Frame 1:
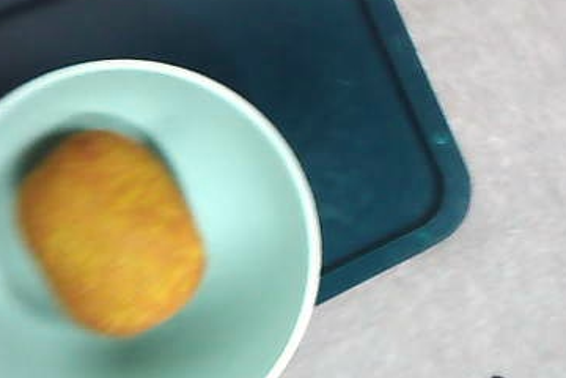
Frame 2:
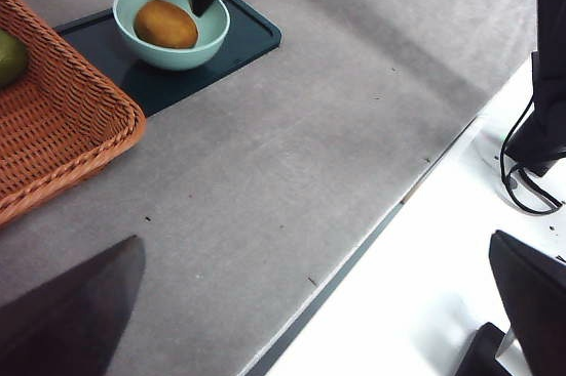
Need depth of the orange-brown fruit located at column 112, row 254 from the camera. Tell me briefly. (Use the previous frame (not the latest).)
It's 22.7 centimeters away.
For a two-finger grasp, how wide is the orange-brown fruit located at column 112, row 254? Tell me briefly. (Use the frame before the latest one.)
My estimate is 5.3 centimeters.
